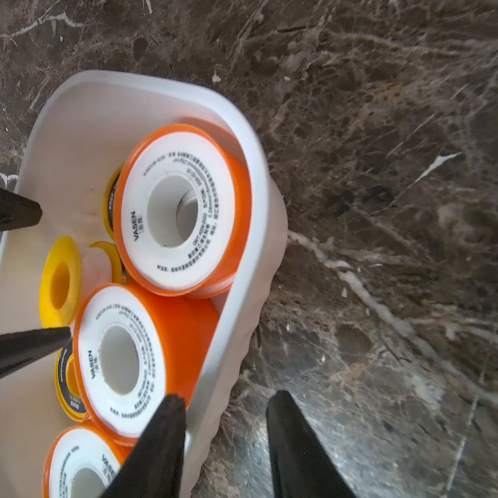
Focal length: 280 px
Input: Tell me whether the jaws would still fall short of the orange-rimmed spool at (184, 189) once pushed 0.086 meters along their axis.
Output: no
Input: For the fingers to point straight at the orange-rimmed spool at (184, 189), how much horizontal and vertical travel is needed? Answer in m.
Output: left: 0.021, up: 0.052
Input: How much farther forward along the approach axis is the white plastic rounded tub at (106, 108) than the fingertips? Answer in m. Leave out the unit.
Output: 0.108
Input: If the gripper were to line up with the white plastic rounded tub, would it shift left or right?
Output: left
Input: Based on the wrist camera image, which vertical direction must the end effector shift to point directly at the white plastic rounded tub?
Output: up
